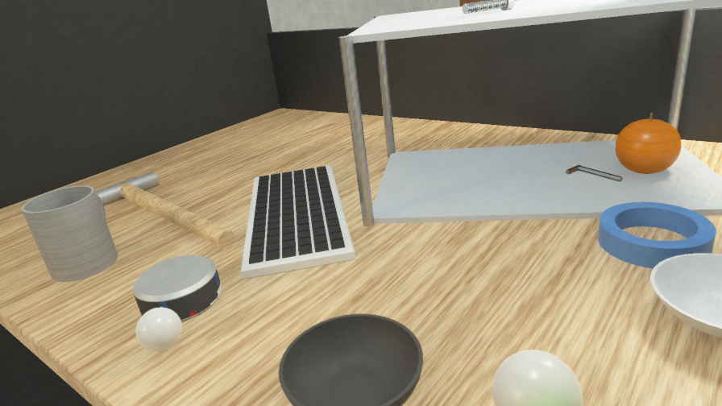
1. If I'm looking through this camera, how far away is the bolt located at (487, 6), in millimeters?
598
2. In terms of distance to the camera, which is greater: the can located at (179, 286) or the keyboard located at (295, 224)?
keyboard
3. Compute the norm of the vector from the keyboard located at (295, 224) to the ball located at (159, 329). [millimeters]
239
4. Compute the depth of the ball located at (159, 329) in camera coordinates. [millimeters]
442
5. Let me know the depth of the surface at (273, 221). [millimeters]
653
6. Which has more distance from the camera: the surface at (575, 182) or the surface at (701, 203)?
surface at (575, 182)
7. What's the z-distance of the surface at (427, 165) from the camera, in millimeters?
798
